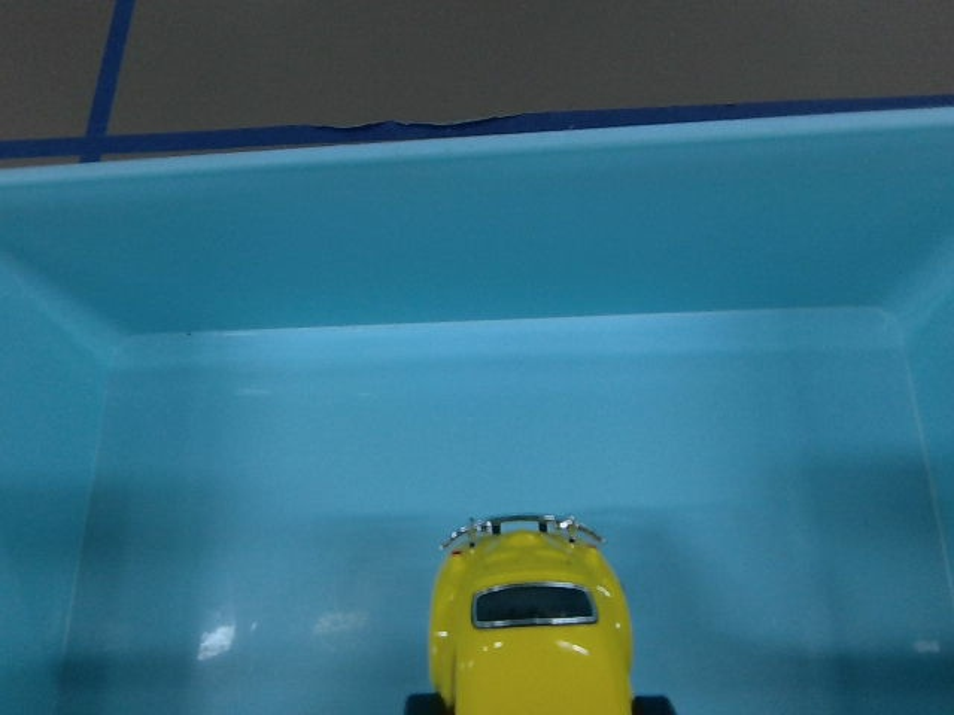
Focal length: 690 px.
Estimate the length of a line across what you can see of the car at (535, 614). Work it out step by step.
Real size ≈ 4.4 cm
Opposite edges: (431, 614), (628, 614)
Size in the image = 628 − 431 = 197 px
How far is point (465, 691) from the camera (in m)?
0.129
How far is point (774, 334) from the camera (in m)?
0.256
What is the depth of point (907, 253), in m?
0.222
